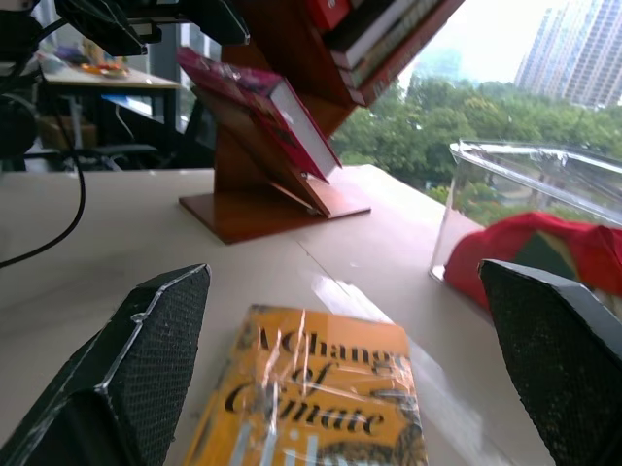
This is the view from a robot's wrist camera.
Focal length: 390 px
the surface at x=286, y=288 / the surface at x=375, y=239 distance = 0.201 m
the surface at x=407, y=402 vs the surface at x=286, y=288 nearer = The surface at x=407, y=402
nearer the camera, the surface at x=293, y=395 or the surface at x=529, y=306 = The surface at x=529, y=306
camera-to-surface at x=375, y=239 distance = 0.569 m
